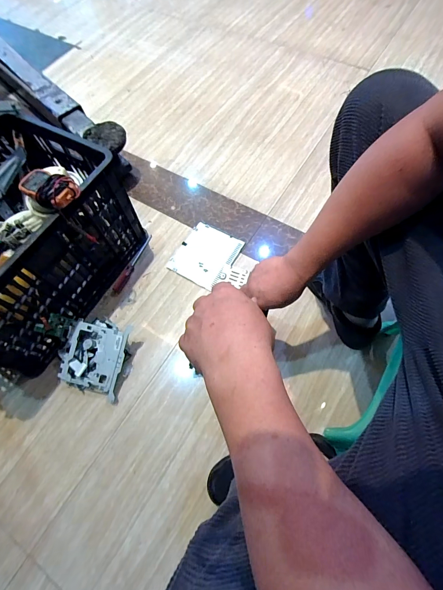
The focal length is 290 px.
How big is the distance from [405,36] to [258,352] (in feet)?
5.694

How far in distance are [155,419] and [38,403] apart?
0.975 ft

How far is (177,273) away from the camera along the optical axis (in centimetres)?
80.0

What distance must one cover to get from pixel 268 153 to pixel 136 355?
2.544ft

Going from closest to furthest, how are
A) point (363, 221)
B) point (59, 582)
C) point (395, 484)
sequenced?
point (395, 484) → point (363, 221) → point (59, 582)

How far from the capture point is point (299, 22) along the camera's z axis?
4.321 ft

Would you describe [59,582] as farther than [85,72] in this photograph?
No

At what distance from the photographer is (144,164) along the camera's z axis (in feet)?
3.201

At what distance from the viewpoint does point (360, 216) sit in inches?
14.12

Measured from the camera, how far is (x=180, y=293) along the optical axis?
78.0 cm

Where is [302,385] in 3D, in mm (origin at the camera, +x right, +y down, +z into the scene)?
(190, 212, 671)

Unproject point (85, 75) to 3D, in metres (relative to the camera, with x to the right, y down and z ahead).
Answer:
(-0.565, -0.911, 1.197)

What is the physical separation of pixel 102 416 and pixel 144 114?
1.068m

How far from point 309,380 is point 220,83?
116.9cm

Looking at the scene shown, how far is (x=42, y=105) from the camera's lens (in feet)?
3.258

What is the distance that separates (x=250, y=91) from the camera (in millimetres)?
1124

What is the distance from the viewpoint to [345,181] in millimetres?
368

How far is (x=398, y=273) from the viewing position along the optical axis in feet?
1.246

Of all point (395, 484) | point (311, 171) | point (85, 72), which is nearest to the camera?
point (395, 484)

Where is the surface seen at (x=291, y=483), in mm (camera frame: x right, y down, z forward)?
(42, 113, 172)

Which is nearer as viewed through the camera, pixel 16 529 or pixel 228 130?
pixel 16 529

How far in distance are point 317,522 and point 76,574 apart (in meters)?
0.679

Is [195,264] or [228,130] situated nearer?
[195,264]
